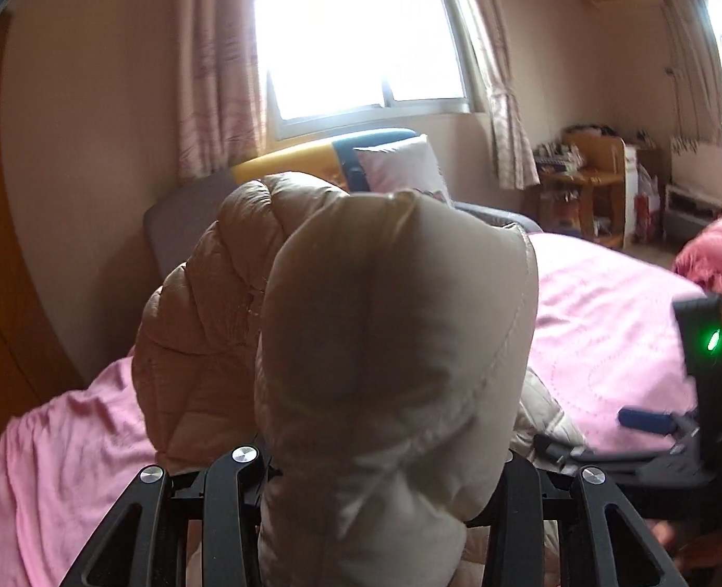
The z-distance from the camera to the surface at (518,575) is 0.04 meters.
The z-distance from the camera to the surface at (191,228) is 1.04 meters.
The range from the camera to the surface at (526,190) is 1.84 meters.
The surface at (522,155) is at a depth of 1.53 meters.
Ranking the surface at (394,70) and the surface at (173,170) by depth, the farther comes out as the surface at (394,70).
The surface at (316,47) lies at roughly 1.27 meters from the camera.
